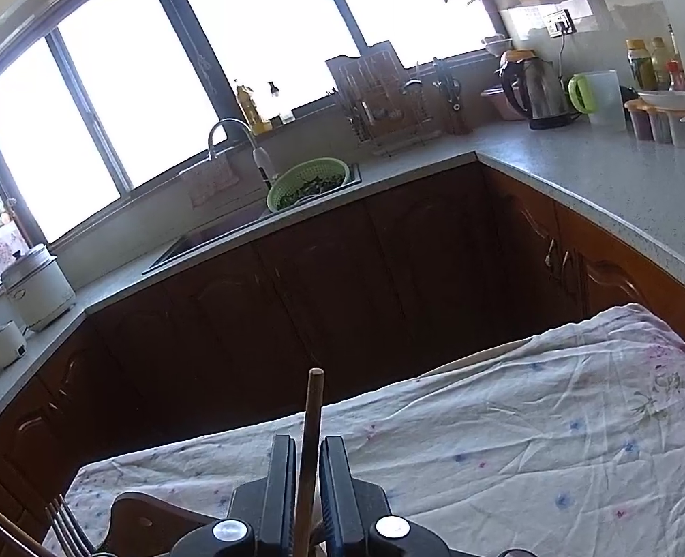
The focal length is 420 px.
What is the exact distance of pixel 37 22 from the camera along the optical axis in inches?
57.86

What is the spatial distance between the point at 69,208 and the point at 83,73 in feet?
2.49

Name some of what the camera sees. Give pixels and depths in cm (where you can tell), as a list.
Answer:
- wooden stick (311, 458)
- fork (69, 531): 16.5 cm

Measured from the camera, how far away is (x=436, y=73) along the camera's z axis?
1380mm

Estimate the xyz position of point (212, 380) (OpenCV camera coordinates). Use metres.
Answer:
(-0.473, 0.365, 1.446)

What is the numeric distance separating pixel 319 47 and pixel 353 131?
48.1cm

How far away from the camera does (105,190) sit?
1922 millimetres

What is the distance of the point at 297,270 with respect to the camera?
4.235 ft

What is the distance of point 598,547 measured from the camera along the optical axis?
0.667 ft

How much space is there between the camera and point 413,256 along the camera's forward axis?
1.26 metres

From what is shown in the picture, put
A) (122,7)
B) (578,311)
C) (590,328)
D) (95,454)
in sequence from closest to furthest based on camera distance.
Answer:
1. (590,328)
2. (578,311)
3. (95,454)
4. (122,7)

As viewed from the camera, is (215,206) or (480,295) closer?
(480,295)

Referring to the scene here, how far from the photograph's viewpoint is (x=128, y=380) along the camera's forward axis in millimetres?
1440

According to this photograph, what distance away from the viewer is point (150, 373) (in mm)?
1432

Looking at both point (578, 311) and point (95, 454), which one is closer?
point (578, 311)

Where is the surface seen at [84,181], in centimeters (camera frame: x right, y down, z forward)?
(-134.6, -56.7, 189.9)

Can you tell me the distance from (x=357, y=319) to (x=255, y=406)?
52.3 cm

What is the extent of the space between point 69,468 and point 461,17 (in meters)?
2.33
